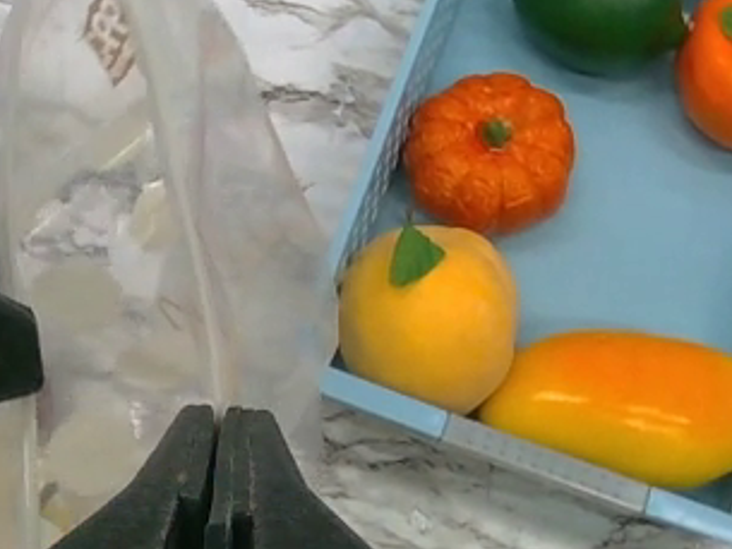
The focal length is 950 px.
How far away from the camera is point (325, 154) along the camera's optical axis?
0.489 metres

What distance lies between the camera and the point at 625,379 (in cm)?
40.5

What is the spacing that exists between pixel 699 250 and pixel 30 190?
1.257 feet

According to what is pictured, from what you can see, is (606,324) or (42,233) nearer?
(42,233)

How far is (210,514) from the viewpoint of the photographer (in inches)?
3.93

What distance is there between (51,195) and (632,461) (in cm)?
29.8

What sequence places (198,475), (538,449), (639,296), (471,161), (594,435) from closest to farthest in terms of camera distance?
(198,475) → (538,449) → (594,435) → (471,161) → (639,296)

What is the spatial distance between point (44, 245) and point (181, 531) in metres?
0.096

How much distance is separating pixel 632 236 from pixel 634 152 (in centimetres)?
4.7

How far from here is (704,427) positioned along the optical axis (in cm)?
40.0

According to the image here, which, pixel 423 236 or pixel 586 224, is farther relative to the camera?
pixel 586 224

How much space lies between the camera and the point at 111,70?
0.179m

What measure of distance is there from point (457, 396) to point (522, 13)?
0.698 ft

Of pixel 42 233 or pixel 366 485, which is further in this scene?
pixel 366 485

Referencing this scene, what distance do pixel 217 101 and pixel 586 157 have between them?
34.0 cm

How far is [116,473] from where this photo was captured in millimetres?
170

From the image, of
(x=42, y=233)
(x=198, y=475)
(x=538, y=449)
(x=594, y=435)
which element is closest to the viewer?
(x=198, y=475)

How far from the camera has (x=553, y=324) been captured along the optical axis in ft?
1.526

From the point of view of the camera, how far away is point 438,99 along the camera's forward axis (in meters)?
0.449

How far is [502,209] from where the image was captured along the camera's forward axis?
0.437 metres

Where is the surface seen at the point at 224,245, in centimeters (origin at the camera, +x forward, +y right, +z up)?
(17.8, -2.7, 0.5)

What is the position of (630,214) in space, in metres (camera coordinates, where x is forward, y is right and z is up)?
(0.487, 0.130, 0.029)

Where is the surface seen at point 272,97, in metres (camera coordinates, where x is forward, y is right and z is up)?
(0.498, -0.050, 0.093)
